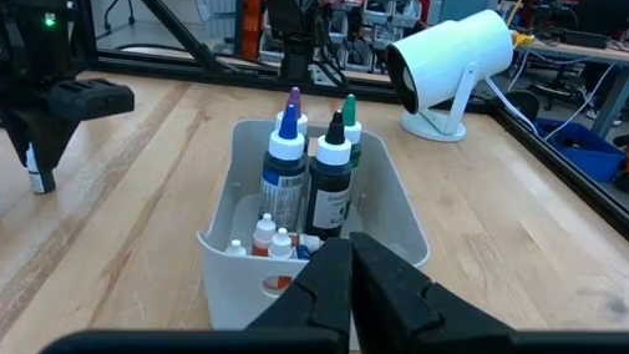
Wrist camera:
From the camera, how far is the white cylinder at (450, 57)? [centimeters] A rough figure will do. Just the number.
54

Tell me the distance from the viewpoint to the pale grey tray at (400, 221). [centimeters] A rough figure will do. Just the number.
30

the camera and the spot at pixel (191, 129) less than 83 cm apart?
Yes.

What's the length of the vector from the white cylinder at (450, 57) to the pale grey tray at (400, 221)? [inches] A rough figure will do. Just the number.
13

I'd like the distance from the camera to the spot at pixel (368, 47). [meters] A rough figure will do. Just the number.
2.26

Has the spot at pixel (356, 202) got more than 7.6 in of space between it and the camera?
Yes.

